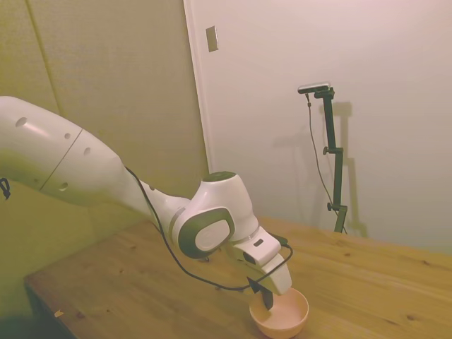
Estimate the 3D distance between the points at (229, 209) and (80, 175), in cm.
26.0
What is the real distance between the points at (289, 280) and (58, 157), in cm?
44.9
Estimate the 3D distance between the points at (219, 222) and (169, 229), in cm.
9.9
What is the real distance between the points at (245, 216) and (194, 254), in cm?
12.1
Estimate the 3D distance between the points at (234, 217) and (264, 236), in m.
0.079
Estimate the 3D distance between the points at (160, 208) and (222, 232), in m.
0.150
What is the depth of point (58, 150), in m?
0.364
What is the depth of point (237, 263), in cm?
63.2
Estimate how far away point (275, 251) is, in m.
0.528
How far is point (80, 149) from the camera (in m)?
0.377
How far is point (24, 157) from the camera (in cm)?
35.0
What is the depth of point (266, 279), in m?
0.549
